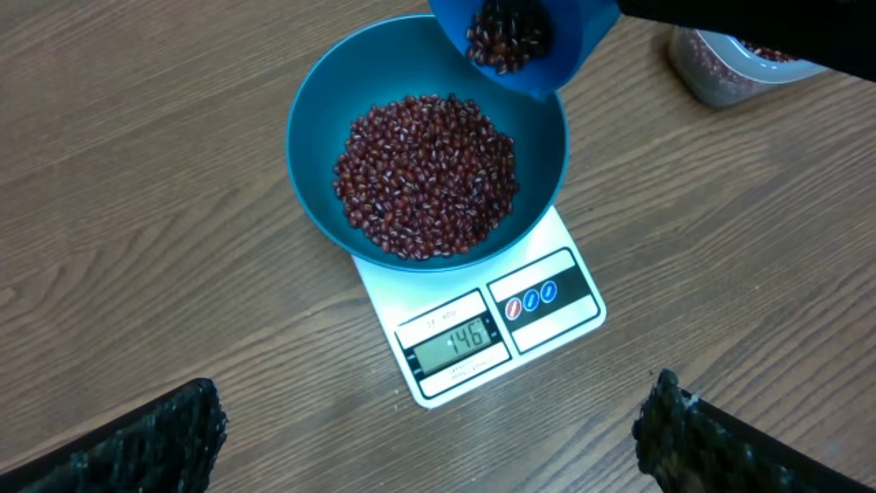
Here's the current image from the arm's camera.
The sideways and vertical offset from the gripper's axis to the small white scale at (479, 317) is 29 millimetres right and 113 millimetres down.
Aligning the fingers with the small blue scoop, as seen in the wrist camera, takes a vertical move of 56 millimetres up.
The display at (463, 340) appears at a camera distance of 318 millimetres.
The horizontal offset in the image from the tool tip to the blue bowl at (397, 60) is 29 millimetres left.
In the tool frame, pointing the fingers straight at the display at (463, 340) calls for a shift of 17 millimetres right and 127 millimetres down.
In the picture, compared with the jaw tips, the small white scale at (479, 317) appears higher.
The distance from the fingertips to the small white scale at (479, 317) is 227 millimetres.
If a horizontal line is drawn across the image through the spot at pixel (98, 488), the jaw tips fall above it.
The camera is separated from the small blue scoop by 192 millimetres.
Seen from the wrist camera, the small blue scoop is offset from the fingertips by 48 millimetres right.
